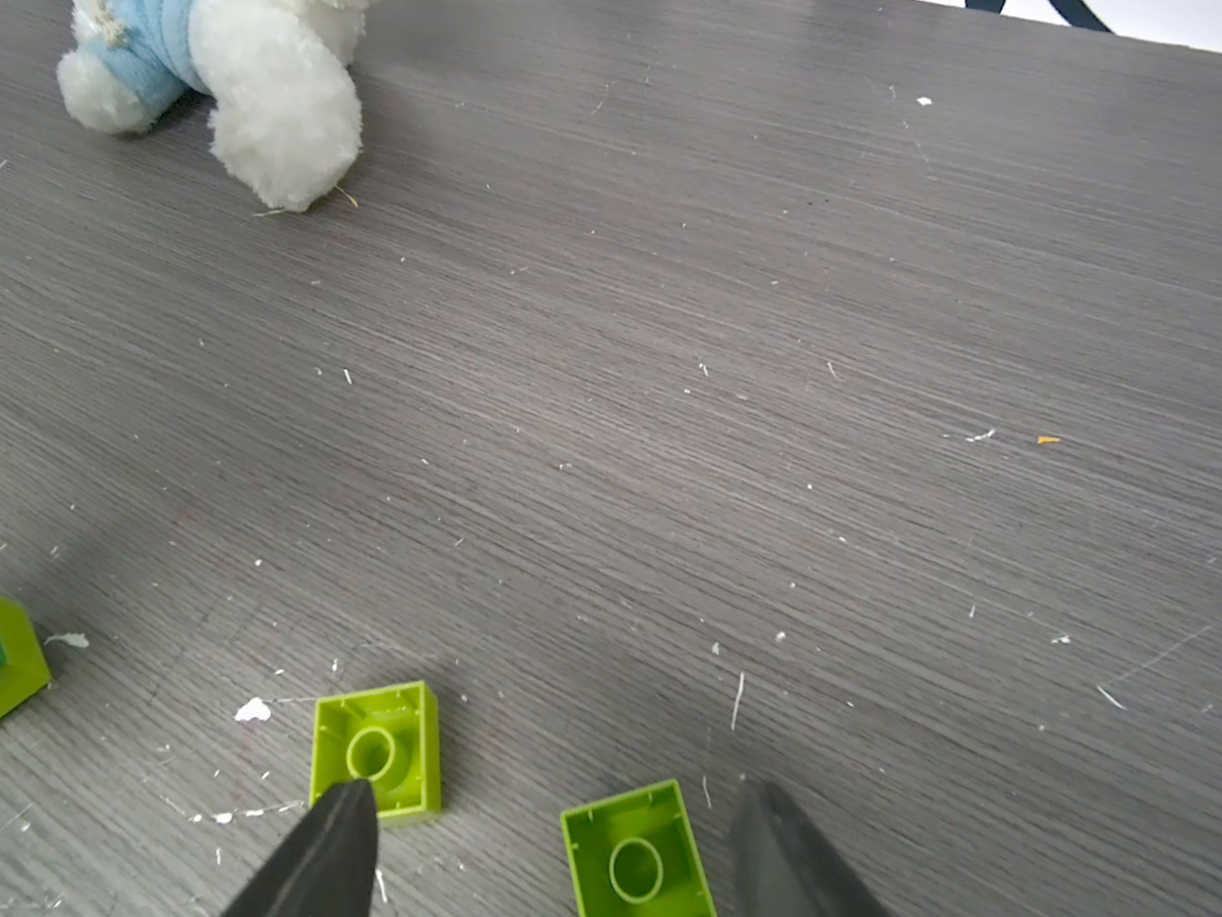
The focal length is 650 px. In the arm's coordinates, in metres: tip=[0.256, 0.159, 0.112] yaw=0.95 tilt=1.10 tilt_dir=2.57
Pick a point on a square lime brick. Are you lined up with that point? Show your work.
Square lime brick: at (641, 885)
Spot straight below the gripper: (600, 869)
Offset right in the image: about 0.010 m
Offset up in the image: about -0.003 m
Image right, in the arm's axes = (cos(yaw), sin(yaw)) = (cos(0.95), sin(0.95)) = (0.582, 0.813)
Image up, in the arm's axes = (-sin(yaw), cos(yaw)) = (-0.813, 0.582)
Move = offset right * image right + offset up * image up = 0.010 * (0.582, 0.813) + (-0.003) * (-0.813, 0.582) = (0.008, 0.006) m
New position = tip + move = (0.256, 0.159) + (0.008, 0.006) = (0.264, 0.165) m
Distance to move = sqrt(0.008^2 + 0.006^2) = 0.010 m
Lined up (within 0.02 m)? 0.010 < 0.02, so yes
